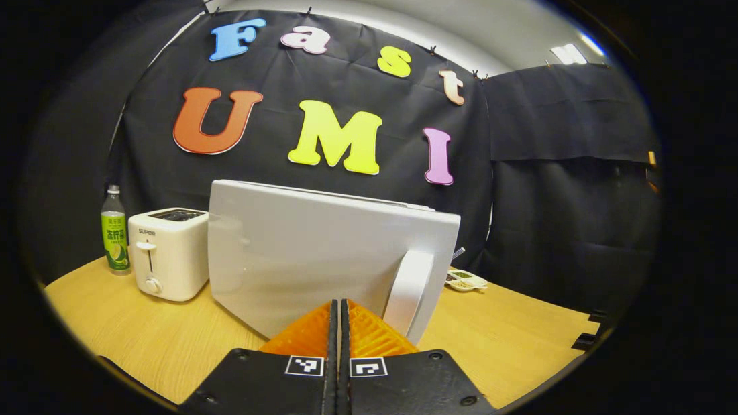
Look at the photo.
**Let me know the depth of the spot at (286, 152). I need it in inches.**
That's 25.6 in.

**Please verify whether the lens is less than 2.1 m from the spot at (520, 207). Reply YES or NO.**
YES.

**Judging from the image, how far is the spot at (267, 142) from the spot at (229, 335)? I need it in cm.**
Straight line: 63.3 cm.

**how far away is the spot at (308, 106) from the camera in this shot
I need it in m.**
I'd estimate 0.673 m.

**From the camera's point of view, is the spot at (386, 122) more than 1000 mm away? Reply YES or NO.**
NO.

